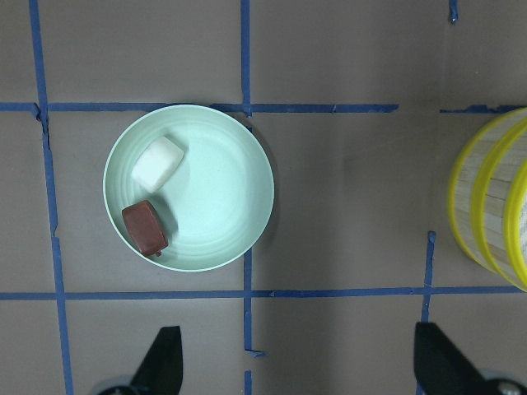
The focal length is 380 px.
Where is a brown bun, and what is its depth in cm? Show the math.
Position in the image: (145, 227)
Opposite edges: (133, 205), (158, 255)
Size in pixels = sqrt((158 - 133)^2 + (255 - 205)^2) = 56 px
Physical size: about 6.7 cm
Depth = focal length * physical size / size in pixels = 380 * 6.7 / 56 = 45.5 cm
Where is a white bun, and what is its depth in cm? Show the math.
Position in the image: (159, 163)
Opposite edges: (141, 186), (173, 142)
Size in pixels = sqrt((173 - 141)^2 + (186 - 142)^2) = 54 px
Physical size: about 6.4 cm
Depth = focal length * physical size / size in pixels = 380 * 6.4 / 54 = 45.0 cm
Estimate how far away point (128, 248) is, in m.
0.498
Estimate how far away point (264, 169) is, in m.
0.465
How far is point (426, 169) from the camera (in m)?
0.486
